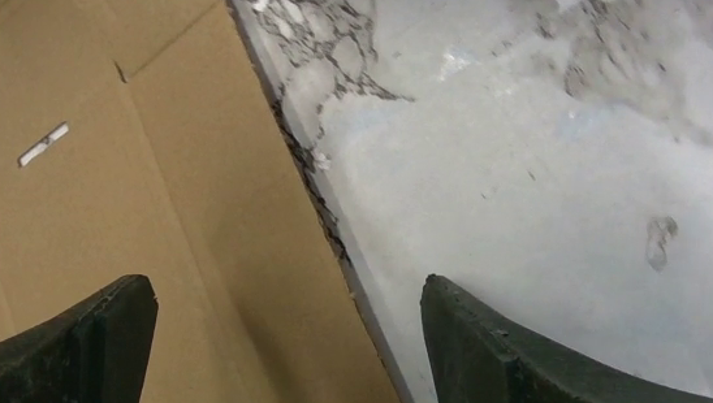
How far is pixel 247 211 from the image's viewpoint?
0.571ft

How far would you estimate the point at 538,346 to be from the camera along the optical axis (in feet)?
0.315

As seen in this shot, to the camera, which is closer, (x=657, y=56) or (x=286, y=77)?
(x=657, y=56)

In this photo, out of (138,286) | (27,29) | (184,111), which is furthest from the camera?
(27,29)

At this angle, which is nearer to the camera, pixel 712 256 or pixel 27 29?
pixel 712 256

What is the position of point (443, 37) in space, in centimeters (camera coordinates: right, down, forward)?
(2.3, -4.4, 15.4)

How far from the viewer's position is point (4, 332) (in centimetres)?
21.1

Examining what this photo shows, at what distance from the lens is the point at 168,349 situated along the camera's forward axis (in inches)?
7.23

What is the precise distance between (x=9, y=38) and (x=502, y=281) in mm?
202

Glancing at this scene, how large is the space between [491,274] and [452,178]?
0.089 ft

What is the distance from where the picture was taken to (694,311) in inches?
5.31

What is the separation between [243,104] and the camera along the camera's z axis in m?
0.174

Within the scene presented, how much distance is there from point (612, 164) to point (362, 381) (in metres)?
0.086

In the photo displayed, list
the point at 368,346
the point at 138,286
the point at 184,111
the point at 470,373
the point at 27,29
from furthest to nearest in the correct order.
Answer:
the point at 27,29 → the point at 184,111 → the point at 368,346 → the point at 138,286 → the point at 470,373

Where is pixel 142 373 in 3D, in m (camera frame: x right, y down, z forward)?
(-0.052, 0.042, 0.132)

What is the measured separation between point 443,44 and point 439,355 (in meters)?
0.081

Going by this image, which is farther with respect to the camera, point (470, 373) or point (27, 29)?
point (27, 29)

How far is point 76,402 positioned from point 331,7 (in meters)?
0.123

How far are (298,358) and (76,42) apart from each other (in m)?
0.138

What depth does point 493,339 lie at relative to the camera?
0.321 feet

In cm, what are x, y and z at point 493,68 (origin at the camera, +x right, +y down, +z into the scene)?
(3.5, -3.4, 15.0)

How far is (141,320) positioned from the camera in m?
0.132

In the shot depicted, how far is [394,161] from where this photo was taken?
6.25 inches
